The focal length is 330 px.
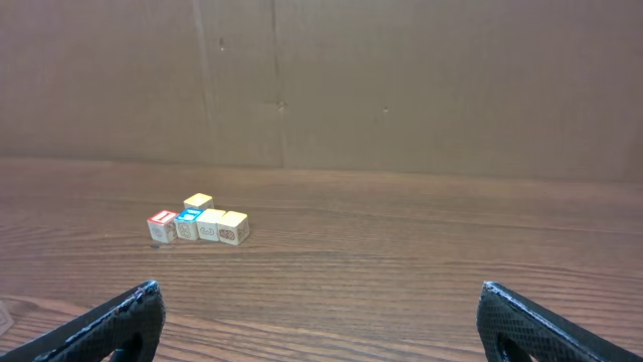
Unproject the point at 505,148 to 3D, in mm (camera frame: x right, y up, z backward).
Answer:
(329, 55, -569)

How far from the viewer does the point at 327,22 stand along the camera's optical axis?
53.4 cm

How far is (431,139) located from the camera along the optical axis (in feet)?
1.918

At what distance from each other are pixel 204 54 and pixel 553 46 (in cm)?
57.4

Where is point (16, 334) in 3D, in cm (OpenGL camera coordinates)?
(-28.6, -14.7, -30.7)

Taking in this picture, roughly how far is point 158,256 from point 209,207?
9.8 cm

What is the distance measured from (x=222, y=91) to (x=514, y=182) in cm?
55.6

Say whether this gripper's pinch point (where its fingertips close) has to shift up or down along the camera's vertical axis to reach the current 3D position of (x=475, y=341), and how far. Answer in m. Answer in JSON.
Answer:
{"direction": "down", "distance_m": 0.110}

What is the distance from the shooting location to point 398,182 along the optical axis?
0.583 meters

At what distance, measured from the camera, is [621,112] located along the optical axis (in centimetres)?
51.3

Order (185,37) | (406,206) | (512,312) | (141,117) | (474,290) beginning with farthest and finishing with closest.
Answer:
1. (141,117)
2. (185,37)
3. (406,206)
4. (474,290)
5. (512,312)

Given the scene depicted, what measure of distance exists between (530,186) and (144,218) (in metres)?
0.633

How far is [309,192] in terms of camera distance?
555 millimetres

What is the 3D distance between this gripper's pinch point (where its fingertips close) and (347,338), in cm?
23.1

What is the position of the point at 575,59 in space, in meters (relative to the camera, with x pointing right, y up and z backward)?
(0.393, 0.183, -0.495)

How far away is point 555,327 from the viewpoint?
6.6 centimetres

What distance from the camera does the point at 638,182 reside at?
0.553 m

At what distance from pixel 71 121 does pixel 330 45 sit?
58.7 centimetres

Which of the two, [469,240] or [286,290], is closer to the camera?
[286,290]

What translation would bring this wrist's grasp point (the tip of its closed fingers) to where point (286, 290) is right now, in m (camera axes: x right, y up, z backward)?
(-0.034, -0.085, -0.258)

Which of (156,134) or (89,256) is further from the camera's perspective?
(156,134)

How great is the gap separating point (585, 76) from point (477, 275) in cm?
38.1

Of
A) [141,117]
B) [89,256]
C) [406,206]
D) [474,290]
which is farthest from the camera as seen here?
[141,117]

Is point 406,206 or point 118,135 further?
point 118,135

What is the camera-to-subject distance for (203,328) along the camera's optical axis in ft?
1.013

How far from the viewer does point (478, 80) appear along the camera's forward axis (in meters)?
0.531

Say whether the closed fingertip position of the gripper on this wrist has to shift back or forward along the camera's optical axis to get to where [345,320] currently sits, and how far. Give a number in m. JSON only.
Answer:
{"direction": "forward", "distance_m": 0.220}
